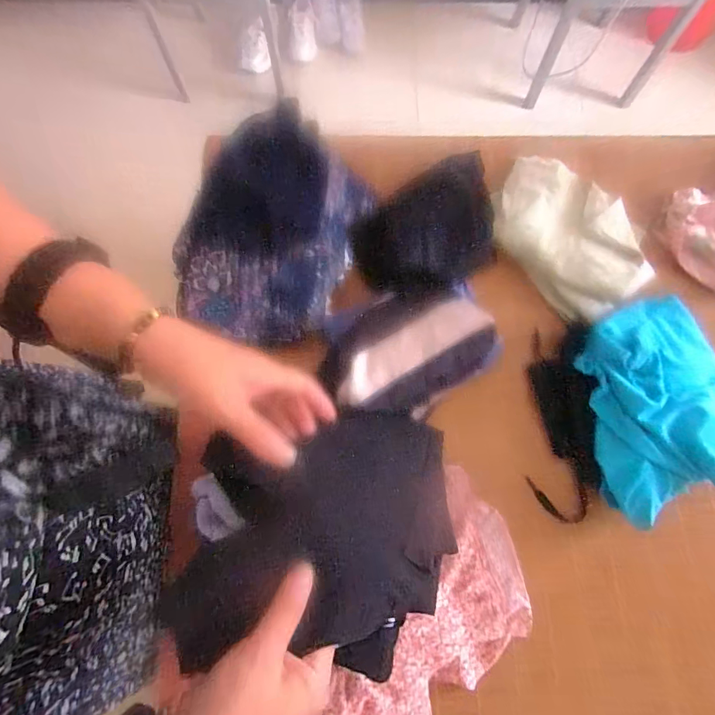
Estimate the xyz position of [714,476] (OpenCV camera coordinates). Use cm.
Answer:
(47.5, 15.8, 55.1)

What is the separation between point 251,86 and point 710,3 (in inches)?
63.84

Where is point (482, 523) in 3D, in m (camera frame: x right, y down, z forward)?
(0.188, 0.249, 0.622)

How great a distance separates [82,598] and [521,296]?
0.684 metres

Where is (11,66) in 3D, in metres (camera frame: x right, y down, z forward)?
(-1.278, -1.073, 1.529)

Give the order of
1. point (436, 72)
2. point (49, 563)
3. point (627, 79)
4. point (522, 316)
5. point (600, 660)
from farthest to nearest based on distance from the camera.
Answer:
point (436, 72) → point (627, 79) → point (600, 660) → point (522, 316) → point (49, 563)

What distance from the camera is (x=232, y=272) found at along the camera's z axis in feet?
1.898

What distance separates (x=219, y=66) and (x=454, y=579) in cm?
186.7

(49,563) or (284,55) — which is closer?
(49,563)

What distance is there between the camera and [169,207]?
1732 millimetres

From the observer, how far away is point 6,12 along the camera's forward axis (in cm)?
150.6

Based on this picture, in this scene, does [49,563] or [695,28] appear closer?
[49,563]

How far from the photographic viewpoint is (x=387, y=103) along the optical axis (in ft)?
5.317

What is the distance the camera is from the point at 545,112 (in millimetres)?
1462

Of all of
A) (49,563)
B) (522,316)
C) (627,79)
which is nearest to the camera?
(49,563)

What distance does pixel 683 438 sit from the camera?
1.849ft

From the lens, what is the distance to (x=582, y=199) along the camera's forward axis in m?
0.732

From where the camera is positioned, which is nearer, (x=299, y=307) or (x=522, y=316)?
(x=299, y=307)

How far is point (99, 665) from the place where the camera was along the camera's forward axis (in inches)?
16.25

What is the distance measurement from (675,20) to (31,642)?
75.20 inches

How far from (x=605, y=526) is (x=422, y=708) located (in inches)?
13.93

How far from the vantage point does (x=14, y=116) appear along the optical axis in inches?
62.60

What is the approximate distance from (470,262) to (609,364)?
268 millimetres
